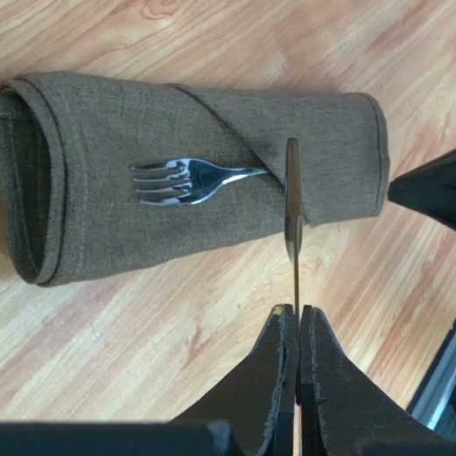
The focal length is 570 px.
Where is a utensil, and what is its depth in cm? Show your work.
Pixel: (178, 181)
Opposite edges: (198, 159), (201, 201)
Size in the image = √((201 − 198)² + (201 − 159)²) = 42 px
True size ≈ 2.2 cm
Distance from the camera = focal length × true size ÷ size in the image = 570 × 2.2 ÷ 42 = 29.9 cm
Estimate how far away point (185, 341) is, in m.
0.313
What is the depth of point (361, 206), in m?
0.391
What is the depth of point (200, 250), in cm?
30.0
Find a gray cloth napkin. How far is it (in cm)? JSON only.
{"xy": [81, 126], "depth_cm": 24.7}
